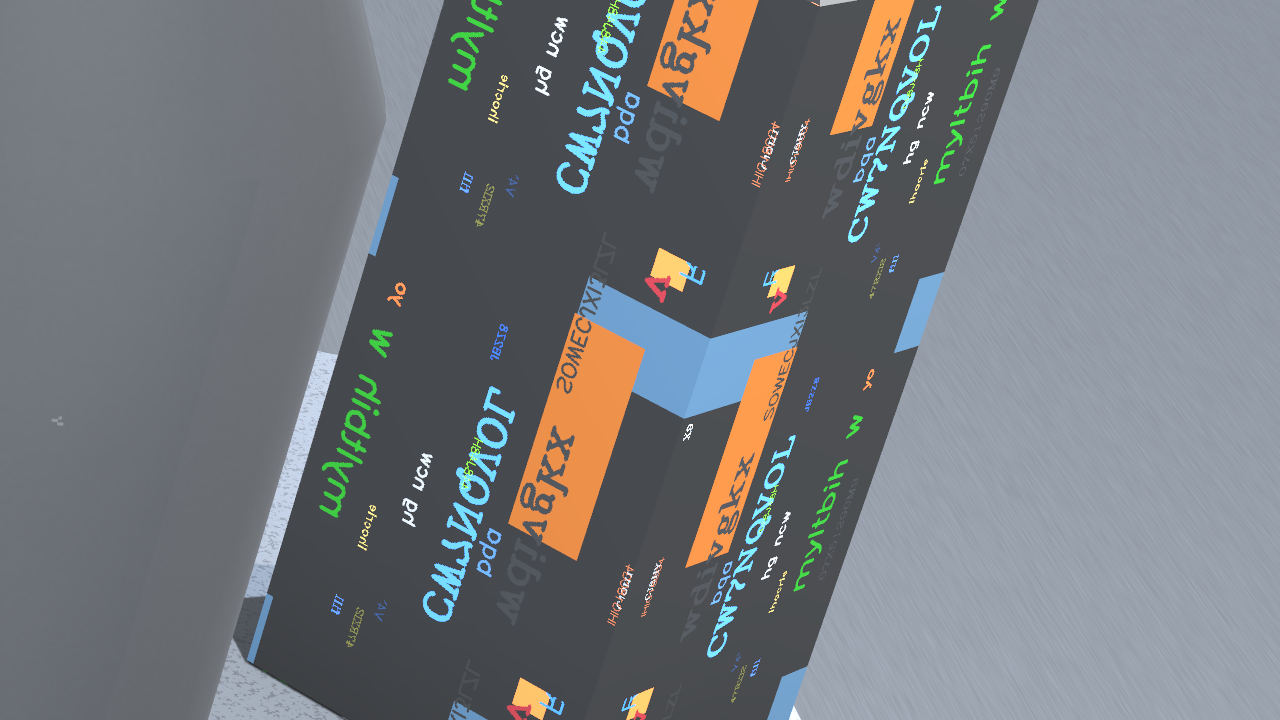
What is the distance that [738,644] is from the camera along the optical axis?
89.0 centimetres

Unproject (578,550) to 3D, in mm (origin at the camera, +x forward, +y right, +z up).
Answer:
(839, -11, -36)

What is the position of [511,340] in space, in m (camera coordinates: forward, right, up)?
(0.840, -0.024, 0.004)

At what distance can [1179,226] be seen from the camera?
14.093 feet

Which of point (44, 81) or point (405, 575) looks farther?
point (405, 575)

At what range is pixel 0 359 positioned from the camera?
427 mm

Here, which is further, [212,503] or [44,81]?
[212,503]

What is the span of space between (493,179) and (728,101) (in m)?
0.053

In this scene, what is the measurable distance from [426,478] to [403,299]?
0.034 meters

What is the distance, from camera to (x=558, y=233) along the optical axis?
2.726 feet

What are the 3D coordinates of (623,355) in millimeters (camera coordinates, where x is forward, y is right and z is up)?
(827, -3, 1)

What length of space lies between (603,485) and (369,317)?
0.193 ft

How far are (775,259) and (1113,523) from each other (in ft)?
8.831

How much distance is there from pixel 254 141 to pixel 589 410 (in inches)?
15.82

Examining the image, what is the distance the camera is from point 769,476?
86.6 cm

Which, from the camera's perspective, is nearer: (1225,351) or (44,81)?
(44,81)

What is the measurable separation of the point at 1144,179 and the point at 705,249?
363.0cm

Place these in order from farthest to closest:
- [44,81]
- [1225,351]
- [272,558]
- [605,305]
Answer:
[1225,351] → [272,558] → [605,305] → [44,81]

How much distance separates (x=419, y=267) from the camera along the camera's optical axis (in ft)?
2.783

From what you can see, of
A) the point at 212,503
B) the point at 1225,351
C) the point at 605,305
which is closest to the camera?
the point at 212,503

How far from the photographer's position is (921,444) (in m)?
3.526

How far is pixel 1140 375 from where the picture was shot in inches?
151.41

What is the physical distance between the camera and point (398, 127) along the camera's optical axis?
3864mm
